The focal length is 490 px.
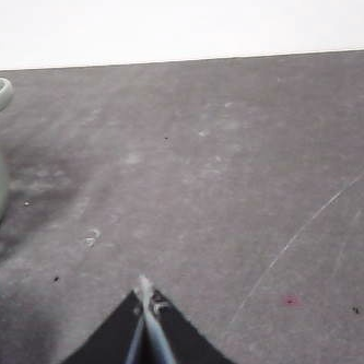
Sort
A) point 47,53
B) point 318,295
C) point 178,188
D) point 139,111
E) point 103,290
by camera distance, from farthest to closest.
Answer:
point 47,53 → point 139,111 → point 178,188 → point 103,290 → point 318,295

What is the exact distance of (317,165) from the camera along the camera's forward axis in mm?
446

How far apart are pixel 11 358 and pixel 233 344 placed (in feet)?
0.427

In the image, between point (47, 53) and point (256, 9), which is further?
point (47, 53)

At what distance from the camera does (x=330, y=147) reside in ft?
1.561

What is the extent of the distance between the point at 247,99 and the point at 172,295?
345 mm

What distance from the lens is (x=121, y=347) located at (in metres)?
0.094

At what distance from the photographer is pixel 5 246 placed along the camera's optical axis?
1.251ft

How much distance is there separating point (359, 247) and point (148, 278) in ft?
0.471

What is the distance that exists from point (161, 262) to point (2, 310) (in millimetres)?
112

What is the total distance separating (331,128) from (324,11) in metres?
0.280

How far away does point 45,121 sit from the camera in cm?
61.1

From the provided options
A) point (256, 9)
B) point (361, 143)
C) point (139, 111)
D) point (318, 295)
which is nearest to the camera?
point (318, 295)

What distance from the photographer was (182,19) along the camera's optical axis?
0.753 m

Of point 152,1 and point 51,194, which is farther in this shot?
point 152,1

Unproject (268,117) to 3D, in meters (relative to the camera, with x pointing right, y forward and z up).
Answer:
(0.094, 0.551, 0.070)

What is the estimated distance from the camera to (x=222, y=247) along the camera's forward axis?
35.6 cm

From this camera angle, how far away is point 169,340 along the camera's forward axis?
98mm

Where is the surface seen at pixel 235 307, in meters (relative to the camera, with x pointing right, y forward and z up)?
(0.033, 0.302, -0.077)

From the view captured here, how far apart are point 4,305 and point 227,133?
29.5 cm

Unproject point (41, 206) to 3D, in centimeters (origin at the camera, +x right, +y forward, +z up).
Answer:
(-12.6, 43.2, -2.1)

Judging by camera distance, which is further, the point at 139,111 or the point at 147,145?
the point at 139,111

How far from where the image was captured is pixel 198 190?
0.430 metres
